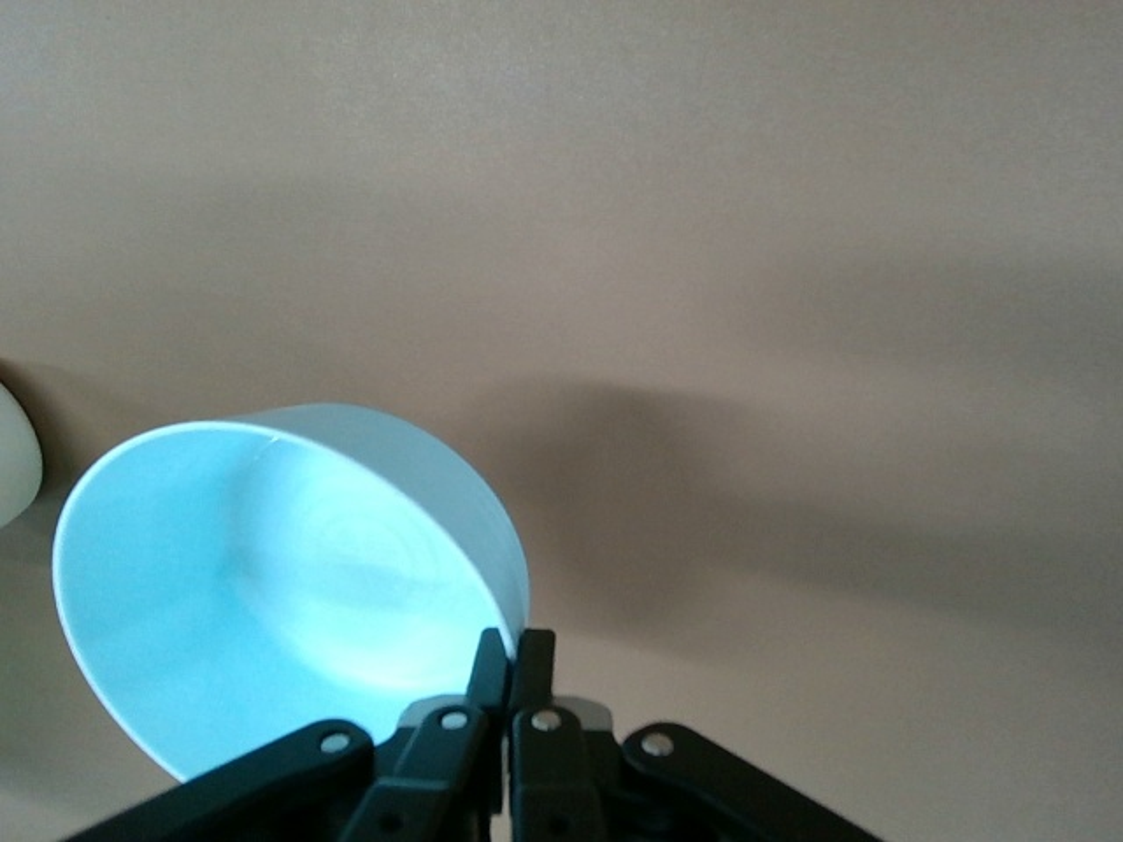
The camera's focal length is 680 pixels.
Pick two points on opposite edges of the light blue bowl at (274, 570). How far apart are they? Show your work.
Physical size ≈ 10.9 cm
Opposite edges: (63, 625), (514, 535)
Size in the image = sqrt((514 - 63)^2 + (625 - 535)^2) = 460 px
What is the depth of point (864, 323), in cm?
23.8
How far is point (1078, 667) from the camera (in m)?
0.256
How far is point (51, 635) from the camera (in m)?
0.422
